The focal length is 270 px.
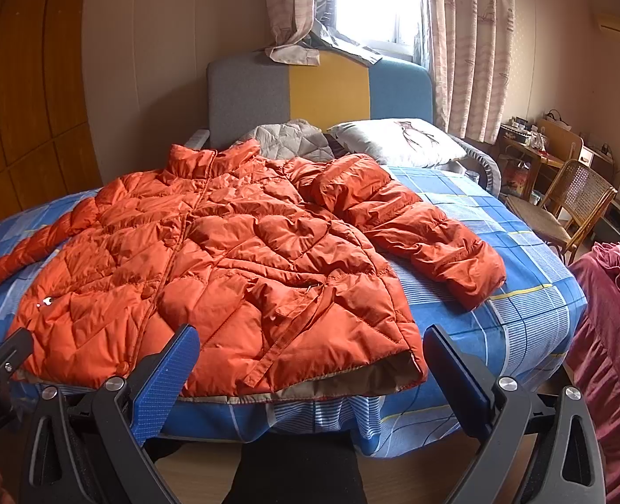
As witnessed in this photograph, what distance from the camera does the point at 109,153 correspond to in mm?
1371

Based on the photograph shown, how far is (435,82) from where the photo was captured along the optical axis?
1.15 m

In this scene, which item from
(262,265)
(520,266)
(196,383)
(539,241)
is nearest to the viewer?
(196,383)

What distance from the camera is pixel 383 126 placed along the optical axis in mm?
949

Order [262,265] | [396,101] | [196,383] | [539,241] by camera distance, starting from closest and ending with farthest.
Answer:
[196,383], [262,265], [539,241], [396,101]

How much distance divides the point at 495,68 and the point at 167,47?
6.378 ft

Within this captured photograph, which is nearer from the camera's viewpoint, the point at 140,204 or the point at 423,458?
the point at 140,204

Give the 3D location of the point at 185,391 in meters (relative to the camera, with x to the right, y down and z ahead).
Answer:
(-0.097, 0.108, 0.176)

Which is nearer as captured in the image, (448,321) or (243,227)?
(448,321)

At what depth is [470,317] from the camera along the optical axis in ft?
0.94

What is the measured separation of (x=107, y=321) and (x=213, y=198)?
297mm

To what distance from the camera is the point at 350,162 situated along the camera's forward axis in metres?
0.47

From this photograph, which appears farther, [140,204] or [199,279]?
[140,204]

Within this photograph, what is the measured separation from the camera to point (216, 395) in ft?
0.61

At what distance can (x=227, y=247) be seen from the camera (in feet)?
1.11

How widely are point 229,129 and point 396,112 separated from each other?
32.07 inches

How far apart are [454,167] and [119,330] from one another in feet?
4.04

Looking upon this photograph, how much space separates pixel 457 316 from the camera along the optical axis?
0.950 ft

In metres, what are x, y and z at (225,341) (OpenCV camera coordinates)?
(-0.069, 0.073, 0.206)

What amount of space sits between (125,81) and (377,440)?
1.93 metres

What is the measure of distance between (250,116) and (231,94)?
146 millimetres

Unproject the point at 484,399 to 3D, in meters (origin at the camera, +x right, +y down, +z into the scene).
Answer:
(0.052, 0.044, 0.060)

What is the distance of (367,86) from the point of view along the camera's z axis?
1.11m
